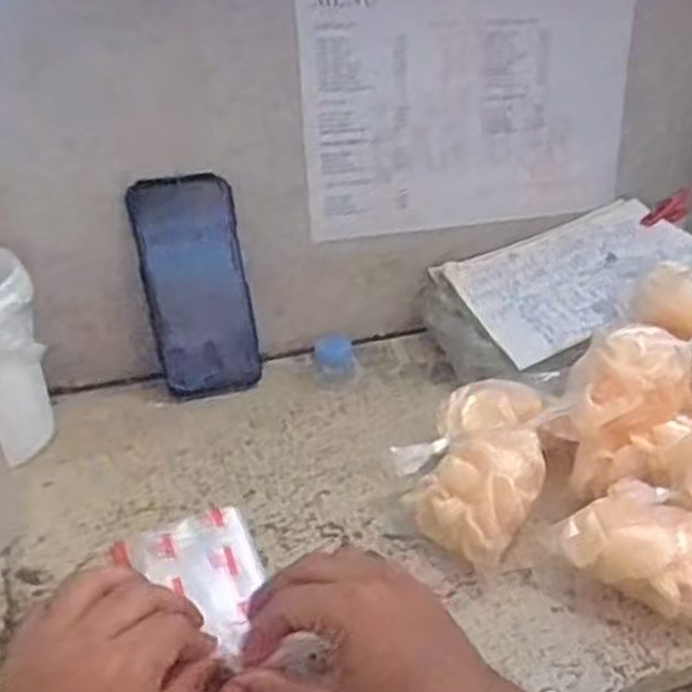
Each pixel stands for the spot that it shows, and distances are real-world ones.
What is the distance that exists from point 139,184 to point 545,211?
0.350 m

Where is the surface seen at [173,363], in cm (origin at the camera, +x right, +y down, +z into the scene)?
(-12.9, 1.5, 68.9)

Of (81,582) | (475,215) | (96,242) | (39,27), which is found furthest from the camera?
(475,215)

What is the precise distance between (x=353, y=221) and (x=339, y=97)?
98mm

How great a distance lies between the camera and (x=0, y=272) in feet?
1.999

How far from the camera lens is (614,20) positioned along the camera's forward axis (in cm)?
73.3

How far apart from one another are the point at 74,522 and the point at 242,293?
0.220m

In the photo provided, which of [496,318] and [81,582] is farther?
[496,318]

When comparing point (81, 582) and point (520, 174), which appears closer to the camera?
point (81, 582)

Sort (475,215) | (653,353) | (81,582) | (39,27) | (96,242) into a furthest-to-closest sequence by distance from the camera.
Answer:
(475,215) > (96,242) > (39,27) > (653,353) > (81,582)

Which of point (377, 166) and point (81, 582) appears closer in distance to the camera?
point (81, 582)

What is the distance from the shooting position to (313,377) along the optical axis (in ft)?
2.377

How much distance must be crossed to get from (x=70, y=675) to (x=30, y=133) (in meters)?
0.423

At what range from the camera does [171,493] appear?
0.596 metres

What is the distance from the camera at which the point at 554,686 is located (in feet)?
1.423

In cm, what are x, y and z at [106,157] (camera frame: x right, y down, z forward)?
(-17.0, -13.4, 67.4)

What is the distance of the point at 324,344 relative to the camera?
0.756 meters

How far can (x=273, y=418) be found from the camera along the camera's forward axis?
0.673 meters

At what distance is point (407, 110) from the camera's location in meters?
0.722

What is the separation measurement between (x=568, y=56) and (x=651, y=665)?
0.508 meters

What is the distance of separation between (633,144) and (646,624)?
20.86 inches

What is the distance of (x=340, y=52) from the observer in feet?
2.265

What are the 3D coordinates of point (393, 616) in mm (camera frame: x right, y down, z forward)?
(22, 124, 390)
